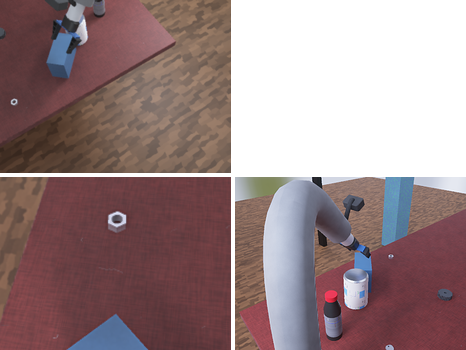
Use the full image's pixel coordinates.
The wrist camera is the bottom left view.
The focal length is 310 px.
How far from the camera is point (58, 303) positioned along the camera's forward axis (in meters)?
0.311

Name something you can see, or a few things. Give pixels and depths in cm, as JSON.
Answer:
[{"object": "nut", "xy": [116, 218], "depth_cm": 36.6}]

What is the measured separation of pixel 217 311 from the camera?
30.6 cm

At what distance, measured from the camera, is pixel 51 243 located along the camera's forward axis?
352 mm

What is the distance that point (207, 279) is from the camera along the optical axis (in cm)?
32.6

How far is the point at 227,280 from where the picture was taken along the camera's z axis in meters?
0.326

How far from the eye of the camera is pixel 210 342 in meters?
0.289

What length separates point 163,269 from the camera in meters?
0.333
